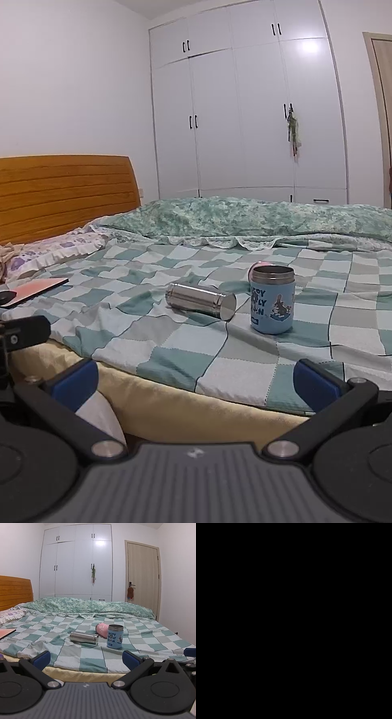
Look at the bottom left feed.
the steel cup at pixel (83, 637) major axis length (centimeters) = 15.7
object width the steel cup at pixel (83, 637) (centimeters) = 5.5
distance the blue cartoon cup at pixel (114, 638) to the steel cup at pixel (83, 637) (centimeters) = 16.1
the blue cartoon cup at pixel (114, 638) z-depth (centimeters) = 53.3
